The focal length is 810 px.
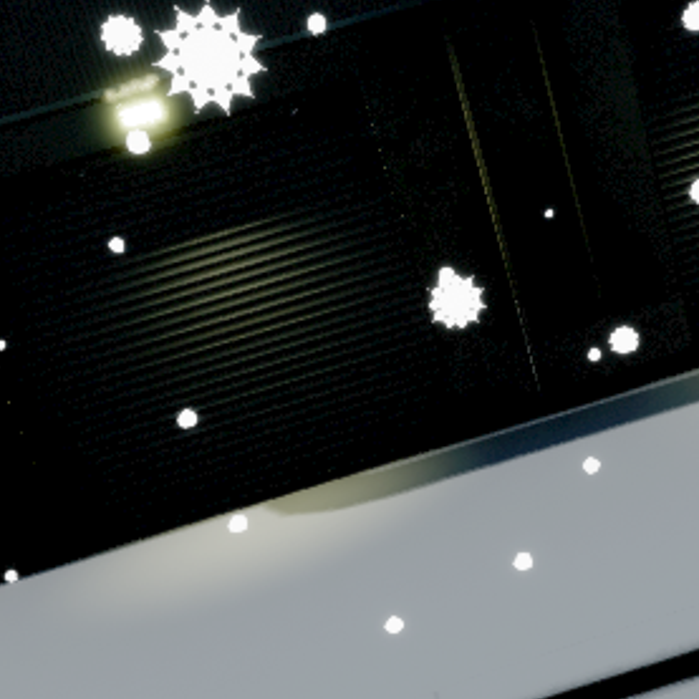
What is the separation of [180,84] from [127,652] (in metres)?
6.22

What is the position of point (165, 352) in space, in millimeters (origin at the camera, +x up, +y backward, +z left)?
(-59, -10089, 2164)

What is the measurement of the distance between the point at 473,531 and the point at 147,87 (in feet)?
19.5

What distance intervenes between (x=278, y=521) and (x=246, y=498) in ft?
4.87

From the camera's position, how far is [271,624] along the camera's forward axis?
6.45m

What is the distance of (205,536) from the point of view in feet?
30.3

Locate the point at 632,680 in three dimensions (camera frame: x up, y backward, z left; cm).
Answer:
(-188, -435, -161)

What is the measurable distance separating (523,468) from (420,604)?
2571 mm

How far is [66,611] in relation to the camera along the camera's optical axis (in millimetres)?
8288

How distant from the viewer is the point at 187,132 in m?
9.77

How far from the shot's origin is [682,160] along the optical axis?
31.5ft

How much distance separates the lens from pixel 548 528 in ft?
21.2

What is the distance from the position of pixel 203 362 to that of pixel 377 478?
102 inches

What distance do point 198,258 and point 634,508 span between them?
594 centimetres

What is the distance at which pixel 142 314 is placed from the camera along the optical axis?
10.0m

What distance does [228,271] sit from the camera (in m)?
9.93

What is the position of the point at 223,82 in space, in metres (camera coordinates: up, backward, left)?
(0.52, -1.63, 0.23)

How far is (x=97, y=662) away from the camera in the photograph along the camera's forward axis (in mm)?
6845
